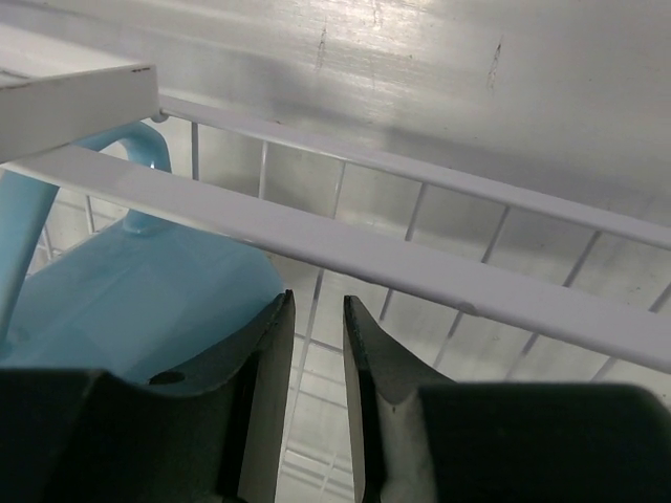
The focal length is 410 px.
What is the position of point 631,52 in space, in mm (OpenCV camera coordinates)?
(96, -65, 131)

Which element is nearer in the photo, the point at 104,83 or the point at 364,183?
the point at 104,83

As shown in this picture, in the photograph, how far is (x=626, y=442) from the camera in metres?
0.03

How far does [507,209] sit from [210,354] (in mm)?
129

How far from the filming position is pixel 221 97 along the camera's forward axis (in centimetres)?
17.9

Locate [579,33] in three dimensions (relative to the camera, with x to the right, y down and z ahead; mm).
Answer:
(80, -72, 133)

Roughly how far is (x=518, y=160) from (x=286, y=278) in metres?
0.12

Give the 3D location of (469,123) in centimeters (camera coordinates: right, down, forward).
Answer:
(5.2, -5.0, 15.6)

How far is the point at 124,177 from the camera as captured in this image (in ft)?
0.27

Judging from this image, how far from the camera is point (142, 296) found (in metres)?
0.12

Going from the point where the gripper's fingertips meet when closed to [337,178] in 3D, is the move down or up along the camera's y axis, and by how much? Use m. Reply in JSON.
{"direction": "up", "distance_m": 0.051}

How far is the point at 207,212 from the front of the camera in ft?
0.26

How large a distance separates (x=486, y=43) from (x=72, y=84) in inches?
5.01

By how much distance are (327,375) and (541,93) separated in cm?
18.3

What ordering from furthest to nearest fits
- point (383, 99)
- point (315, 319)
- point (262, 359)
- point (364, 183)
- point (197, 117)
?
point (315, 319), point (364, 183), point (383, 99), point (197, 117), point (262, 359)

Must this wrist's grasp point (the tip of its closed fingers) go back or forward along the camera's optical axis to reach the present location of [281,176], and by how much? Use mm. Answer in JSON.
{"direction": "forward", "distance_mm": 41}

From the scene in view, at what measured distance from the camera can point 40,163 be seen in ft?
0.27

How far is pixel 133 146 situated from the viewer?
12.0 centimetres

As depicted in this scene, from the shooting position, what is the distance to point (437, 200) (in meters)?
0.17

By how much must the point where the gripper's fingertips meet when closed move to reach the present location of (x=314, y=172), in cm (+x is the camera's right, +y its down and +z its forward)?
(-0.3, -5.4, 3.5)

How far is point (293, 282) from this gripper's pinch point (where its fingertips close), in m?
0.07

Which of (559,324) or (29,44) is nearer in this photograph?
(559,324)

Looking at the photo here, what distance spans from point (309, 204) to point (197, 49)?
0.08 meters

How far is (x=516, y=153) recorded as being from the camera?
0.513 feet

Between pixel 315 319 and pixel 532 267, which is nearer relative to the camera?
pixel 532 267

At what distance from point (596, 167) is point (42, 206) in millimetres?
174

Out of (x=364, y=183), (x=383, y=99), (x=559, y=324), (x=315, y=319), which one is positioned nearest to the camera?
(x=559, y=324)
